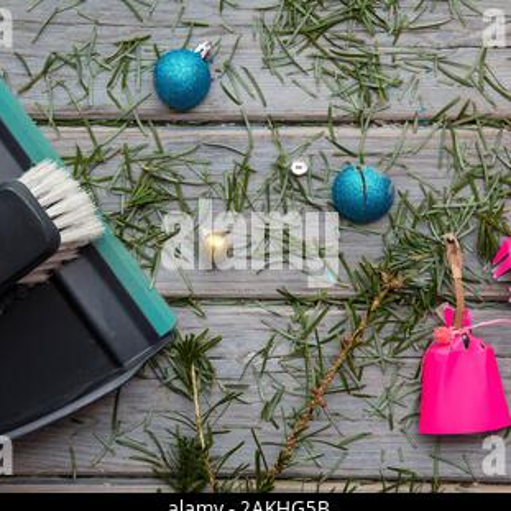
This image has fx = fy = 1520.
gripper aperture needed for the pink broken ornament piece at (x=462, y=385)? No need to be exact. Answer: Roughly 5 centimeters.
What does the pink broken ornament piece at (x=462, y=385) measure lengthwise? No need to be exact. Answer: Roughly 9 centimeters.
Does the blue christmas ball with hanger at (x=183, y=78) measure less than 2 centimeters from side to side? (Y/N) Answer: N.
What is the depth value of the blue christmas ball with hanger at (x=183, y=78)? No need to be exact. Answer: Roughly 103 centimeters.
